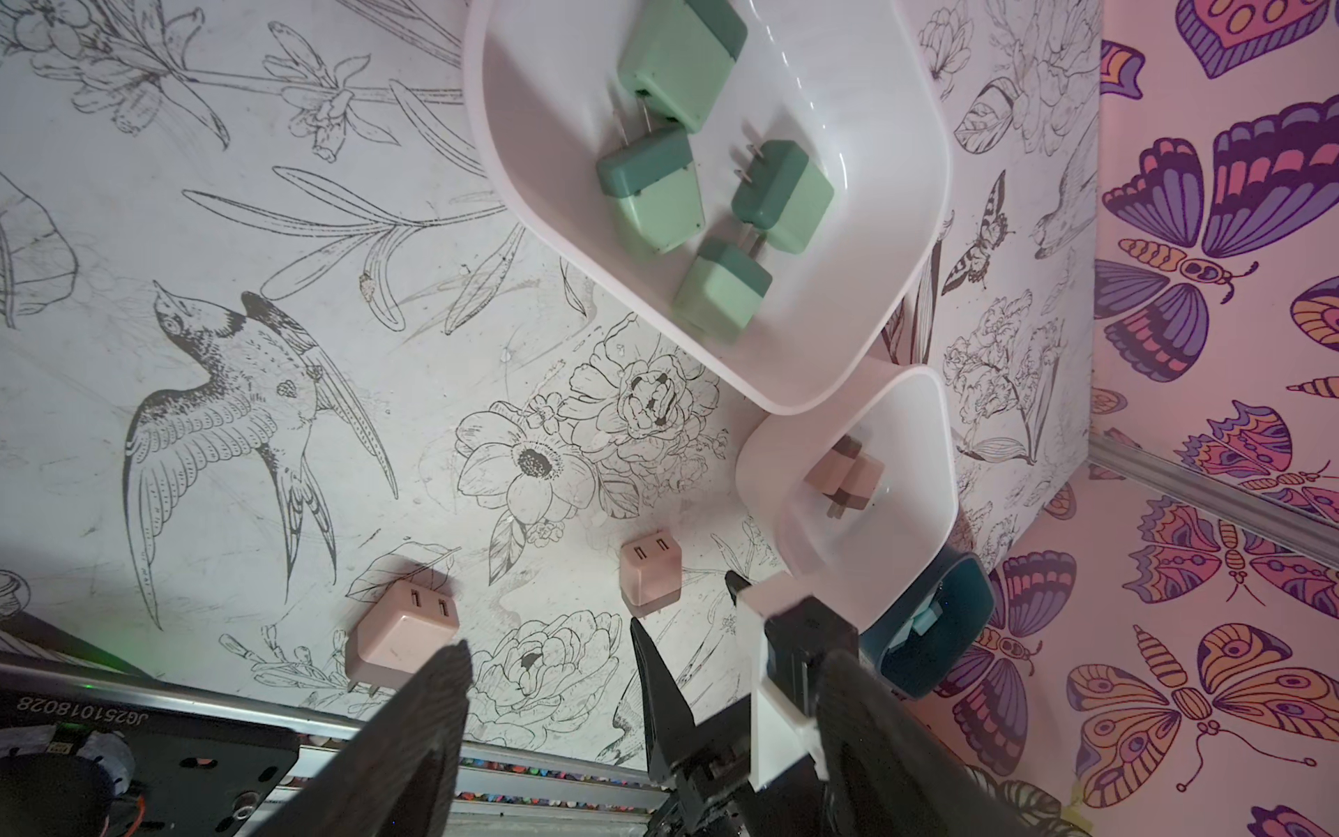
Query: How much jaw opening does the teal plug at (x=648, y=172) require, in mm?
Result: 44 mm
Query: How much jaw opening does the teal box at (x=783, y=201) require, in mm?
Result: 50 mm
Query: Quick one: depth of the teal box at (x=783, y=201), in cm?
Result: 25.5 cm
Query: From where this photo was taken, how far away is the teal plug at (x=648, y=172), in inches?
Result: 8.5 in
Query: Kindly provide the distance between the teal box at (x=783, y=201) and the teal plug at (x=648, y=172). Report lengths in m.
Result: 0.084 m
